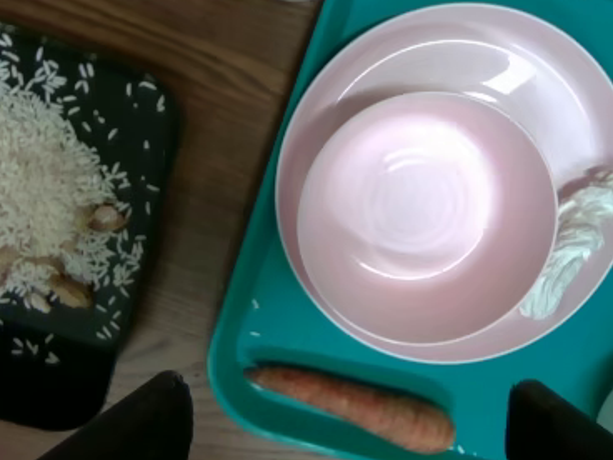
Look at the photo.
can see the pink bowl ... yes
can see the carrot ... yes
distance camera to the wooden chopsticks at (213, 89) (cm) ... can't see any wooden chopsticks
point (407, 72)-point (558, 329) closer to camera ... point (407, 72)
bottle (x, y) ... not visible
